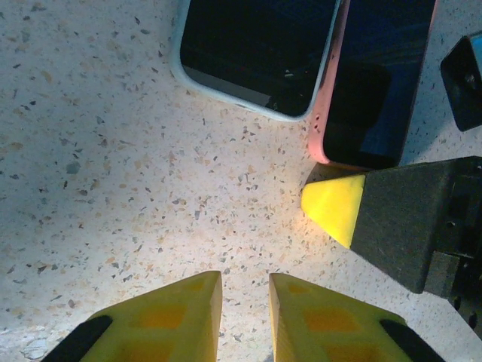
Q: Scanning this image right to left, as in Arabic, would you reach the pink-rimmed phone near column 376, row 75 before or after the centre?
A: before
Q: A tool is carried from the pink-rimmed phone near column 376, row 75 straight over to the white-rimmed phone near column 256, row 45. Does it head right or left in the picture?
A: left
